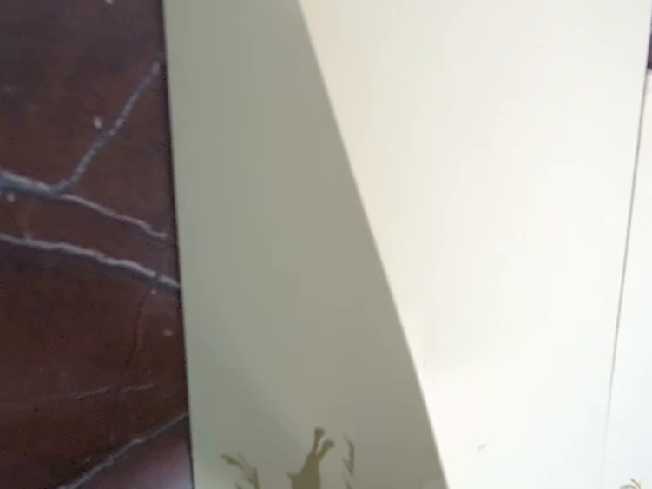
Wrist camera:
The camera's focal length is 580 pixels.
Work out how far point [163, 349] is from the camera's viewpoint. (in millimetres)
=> about 111 mm
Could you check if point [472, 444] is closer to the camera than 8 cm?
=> no
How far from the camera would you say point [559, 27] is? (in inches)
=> about 5 in
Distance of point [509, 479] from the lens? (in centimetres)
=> about 15 cm
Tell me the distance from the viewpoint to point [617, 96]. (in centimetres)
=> about 14 cm
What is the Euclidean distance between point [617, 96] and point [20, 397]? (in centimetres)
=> about 14 cm
